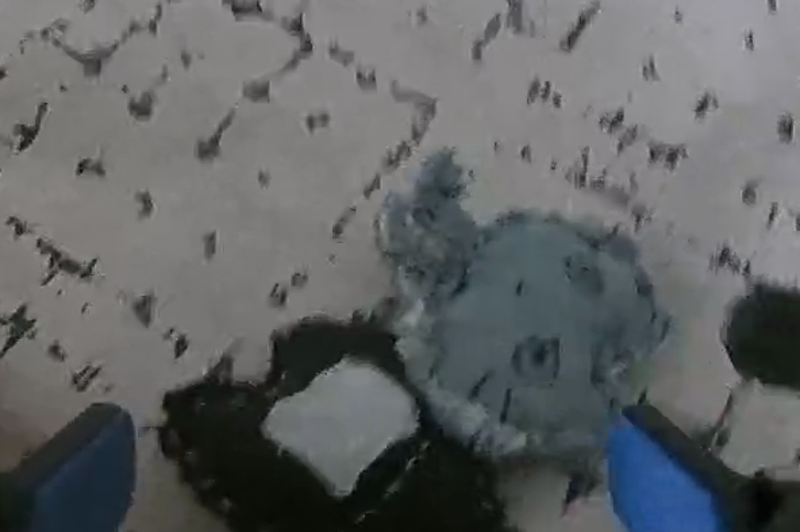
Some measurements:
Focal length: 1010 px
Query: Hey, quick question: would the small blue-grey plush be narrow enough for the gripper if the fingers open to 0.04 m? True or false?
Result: False
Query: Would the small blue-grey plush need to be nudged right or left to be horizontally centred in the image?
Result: left
